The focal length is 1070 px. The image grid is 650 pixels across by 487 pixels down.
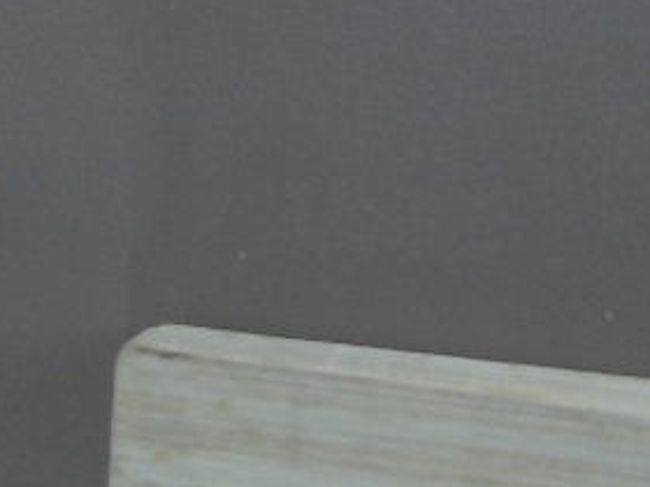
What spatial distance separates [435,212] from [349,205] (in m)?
0.02

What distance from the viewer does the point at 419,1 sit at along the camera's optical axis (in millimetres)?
189

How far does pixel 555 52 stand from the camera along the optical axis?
0.18 meters

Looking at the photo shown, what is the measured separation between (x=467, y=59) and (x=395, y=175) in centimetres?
2.4

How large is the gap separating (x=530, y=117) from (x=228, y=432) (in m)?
0.08

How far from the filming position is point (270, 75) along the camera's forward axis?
0.20m

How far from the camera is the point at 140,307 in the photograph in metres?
0.21

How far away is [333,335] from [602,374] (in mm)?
49

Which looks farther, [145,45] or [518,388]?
[145,45]

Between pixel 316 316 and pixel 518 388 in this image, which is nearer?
pixel 518 388

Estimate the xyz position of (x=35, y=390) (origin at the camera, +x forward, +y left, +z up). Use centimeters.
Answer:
(21.2, 5.6, -2.8)

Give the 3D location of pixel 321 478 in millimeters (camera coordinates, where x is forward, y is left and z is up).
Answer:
(185, 0, -40)

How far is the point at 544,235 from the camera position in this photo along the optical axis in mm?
189

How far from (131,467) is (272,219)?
5.0 cm

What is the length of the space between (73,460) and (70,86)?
72 mm

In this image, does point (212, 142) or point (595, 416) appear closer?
point (595, 416)

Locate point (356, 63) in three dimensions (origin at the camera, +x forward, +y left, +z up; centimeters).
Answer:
(19.2, -0.6, 3.2)

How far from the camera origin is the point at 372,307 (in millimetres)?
197

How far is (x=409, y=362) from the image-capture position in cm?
18.5

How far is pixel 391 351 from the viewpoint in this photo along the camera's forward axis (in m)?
0.19

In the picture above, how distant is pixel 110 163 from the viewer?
20.3cm
